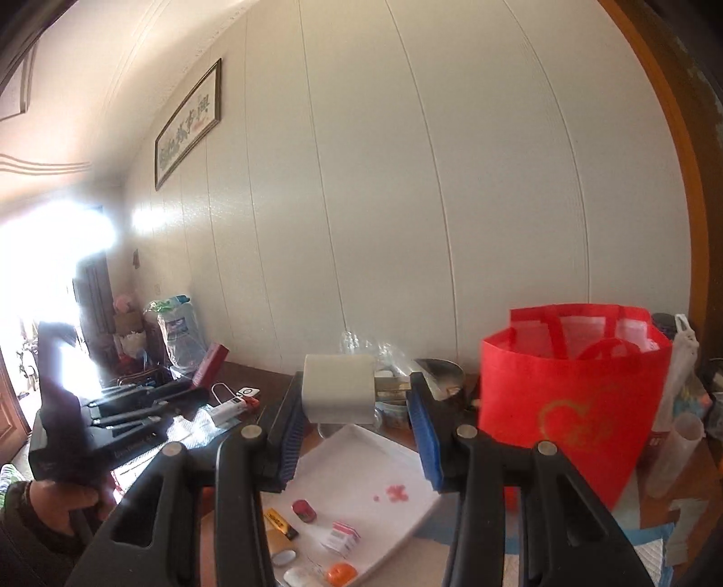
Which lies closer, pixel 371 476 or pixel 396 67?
pixel 371 476

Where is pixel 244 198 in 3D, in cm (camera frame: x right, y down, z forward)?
(-50.4, -46.9, 109.1)

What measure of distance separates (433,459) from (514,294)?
2.294ft

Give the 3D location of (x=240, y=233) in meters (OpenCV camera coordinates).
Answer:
(-0.538, -0.328, 1.156)

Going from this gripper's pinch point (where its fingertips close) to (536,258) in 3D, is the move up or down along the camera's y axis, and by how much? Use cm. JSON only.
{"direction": "up", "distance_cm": 15.4}

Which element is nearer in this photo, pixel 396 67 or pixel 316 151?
pixel 396 67

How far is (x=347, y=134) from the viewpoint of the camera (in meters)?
0.775

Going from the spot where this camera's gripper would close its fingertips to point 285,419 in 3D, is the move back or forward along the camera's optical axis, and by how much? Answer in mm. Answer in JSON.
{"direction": "back", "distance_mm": 45}

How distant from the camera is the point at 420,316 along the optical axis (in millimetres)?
813

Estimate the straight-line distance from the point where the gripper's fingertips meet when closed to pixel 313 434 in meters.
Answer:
0.554

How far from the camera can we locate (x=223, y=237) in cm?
123.9

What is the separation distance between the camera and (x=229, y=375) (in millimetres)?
1214

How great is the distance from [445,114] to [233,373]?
1.365 meters

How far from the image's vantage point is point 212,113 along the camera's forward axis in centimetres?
107.6

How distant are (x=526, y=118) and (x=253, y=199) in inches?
41.01

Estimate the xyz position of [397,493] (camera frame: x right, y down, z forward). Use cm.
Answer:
(6.3, 30.7, 37.8)

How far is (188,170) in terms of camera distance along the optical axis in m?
1.322

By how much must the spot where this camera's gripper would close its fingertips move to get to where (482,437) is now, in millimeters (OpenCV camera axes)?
(37, 4, -56)

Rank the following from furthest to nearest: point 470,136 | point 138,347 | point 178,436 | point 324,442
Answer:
point 138,347
point 178,436
point 470,136
point 324,442

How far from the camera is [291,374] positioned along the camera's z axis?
1.199m

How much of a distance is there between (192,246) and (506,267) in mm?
1620

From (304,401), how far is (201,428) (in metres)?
0.922

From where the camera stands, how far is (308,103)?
2.662 feet

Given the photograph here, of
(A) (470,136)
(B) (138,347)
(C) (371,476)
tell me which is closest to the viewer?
(C) (371,476)

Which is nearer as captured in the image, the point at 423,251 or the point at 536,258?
the point at 536,258

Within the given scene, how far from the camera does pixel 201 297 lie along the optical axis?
1505 millimetres

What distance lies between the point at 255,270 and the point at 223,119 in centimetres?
83.8
